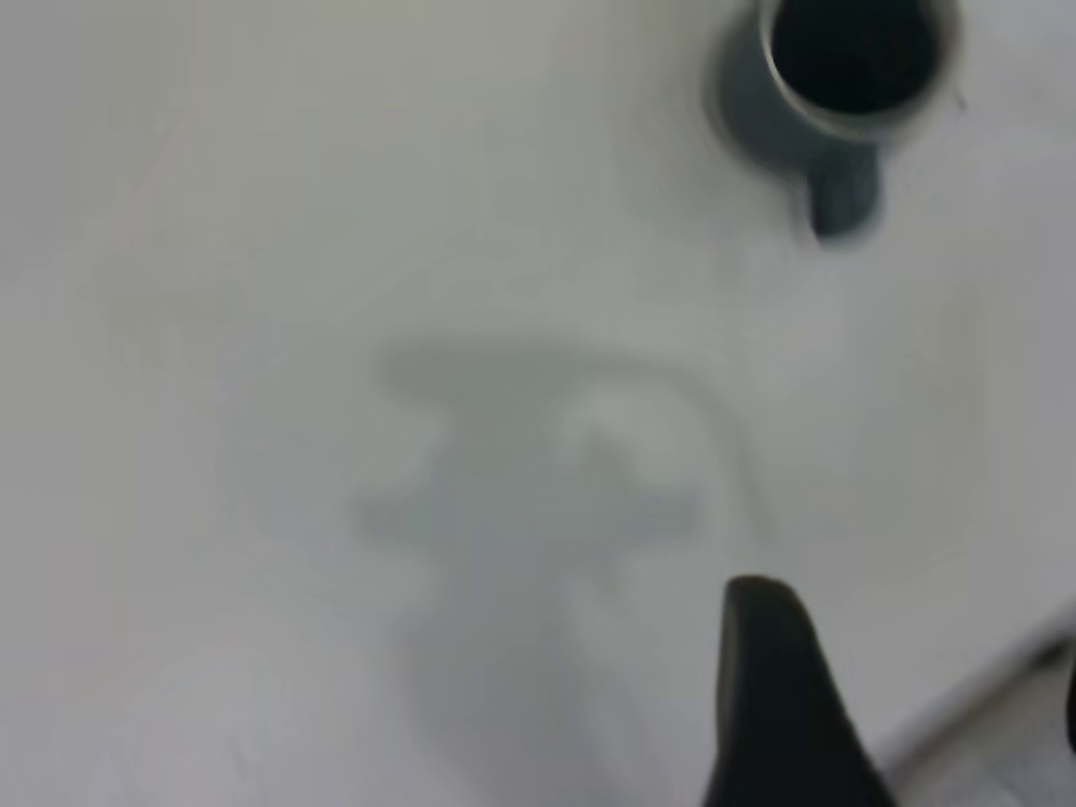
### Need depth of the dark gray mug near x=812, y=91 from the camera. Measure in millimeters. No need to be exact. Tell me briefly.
It's about 448 mm away.

